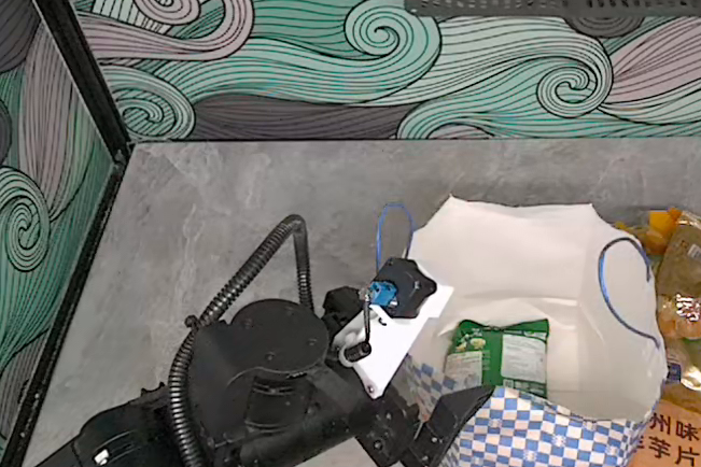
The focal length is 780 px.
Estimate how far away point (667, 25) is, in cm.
113.6
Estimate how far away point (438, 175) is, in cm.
121.9
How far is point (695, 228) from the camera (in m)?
1.032
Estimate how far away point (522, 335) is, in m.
0.992
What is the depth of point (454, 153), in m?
1.239
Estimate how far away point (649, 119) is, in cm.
125.4
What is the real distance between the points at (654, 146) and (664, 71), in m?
0.128
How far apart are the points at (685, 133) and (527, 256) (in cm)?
50.4
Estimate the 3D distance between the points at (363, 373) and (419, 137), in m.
0.786
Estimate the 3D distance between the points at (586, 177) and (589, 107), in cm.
12.0
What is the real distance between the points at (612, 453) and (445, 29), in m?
0.671
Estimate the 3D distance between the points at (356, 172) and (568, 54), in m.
0.372
